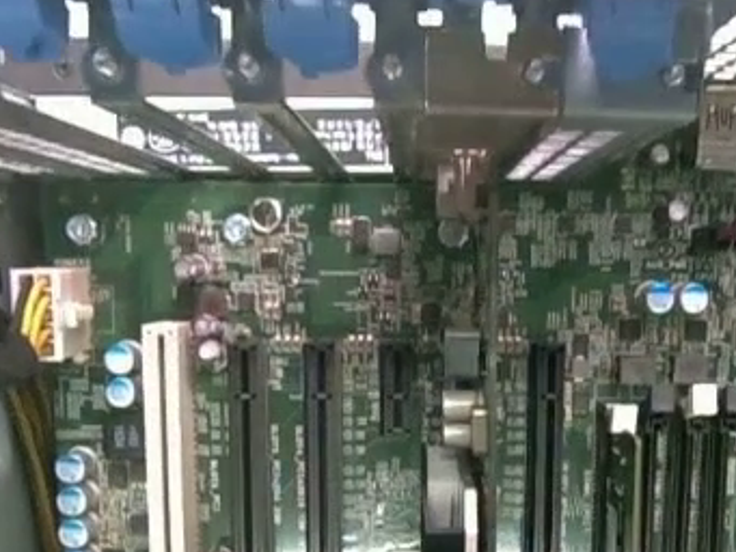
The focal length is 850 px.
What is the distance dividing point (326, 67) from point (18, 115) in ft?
0.178

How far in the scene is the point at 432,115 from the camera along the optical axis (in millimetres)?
129

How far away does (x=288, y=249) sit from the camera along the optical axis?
23.6 centimetres

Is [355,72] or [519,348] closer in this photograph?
[355,72]

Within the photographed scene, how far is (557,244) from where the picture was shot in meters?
0.231

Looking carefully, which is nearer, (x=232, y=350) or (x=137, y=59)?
(x=137, y=59)

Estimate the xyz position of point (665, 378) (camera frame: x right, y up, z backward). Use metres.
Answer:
(0.083, -0.028, -0.228)

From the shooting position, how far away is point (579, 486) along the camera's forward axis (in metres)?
0.230

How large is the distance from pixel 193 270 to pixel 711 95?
0.460 ft

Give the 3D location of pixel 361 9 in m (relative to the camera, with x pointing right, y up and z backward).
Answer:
(-0.001, 0.036, -0.121)

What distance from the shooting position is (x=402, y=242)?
0.235 meters

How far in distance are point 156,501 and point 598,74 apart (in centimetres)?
16.5

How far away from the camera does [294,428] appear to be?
0.236 metres

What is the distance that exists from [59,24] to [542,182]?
0.141m

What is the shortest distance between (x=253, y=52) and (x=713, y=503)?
179 millimetres

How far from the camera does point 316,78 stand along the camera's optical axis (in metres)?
0.127

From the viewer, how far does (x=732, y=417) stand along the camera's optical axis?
21.4 cm

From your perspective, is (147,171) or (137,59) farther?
(147,171)

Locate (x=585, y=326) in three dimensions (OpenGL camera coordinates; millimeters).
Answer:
(60, -14, -231)

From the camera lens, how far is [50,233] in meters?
0.240

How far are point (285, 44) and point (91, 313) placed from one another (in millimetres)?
141
